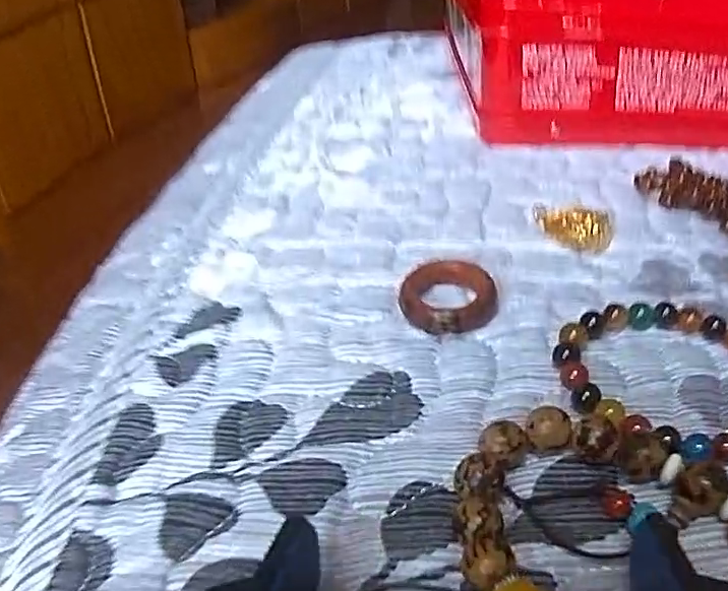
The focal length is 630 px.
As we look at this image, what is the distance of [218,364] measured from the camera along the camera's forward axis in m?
0.182

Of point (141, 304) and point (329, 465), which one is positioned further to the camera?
point (141, 304)

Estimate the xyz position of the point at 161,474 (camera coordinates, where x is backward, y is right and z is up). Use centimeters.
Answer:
(-15.1, -5.4, -4.4)

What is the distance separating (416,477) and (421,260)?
0.088 m

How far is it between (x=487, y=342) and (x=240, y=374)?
72mm

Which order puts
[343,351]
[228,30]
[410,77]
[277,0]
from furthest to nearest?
[277,0]
[228,30]
[410,77]
[343,351]

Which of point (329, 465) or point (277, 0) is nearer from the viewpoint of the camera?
point (329, 465)

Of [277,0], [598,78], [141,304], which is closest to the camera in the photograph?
[141,304]

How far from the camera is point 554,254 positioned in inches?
8.18

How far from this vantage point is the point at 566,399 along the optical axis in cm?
15.6

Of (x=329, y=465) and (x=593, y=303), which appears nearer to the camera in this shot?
(x=329, y=465)

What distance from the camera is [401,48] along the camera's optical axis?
17.02 inches

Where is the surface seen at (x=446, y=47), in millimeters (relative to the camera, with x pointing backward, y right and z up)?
(-421, 53, 179)

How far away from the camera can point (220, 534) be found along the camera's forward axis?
0.135 metres

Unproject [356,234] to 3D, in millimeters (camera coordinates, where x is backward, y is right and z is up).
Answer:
(-230, -3, 23)

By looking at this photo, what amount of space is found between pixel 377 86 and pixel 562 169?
148 millimetres

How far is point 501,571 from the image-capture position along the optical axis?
111 millimetres

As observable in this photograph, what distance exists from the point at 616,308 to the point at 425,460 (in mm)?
75

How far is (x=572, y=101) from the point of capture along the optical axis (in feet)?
0.856

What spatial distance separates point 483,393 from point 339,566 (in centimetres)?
6.1

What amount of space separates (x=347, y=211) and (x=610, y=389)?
0.421ft

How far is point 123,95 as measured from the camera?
1.583 metres

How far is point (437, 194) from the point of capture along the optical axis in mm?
249
